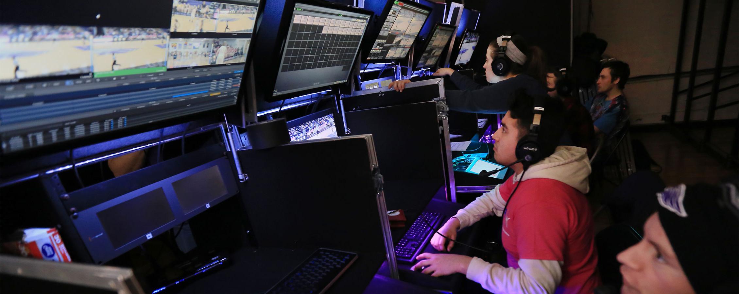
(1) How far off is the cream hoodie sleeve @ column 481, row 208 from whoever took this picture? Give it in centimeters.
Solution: 155 centimeters.
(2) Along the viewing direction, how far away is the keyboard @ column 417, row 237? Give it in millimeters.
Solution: 1422 millimeters.
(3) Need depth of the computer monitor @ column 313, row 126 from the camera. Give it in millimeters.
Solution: 1619 millimeters.
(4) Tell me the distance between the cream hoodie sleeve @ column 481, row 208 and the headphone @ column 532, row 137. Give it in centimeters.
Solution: 42 centimeters.
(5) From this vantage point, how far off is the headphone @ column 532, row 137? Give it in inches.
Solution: 48 inches.
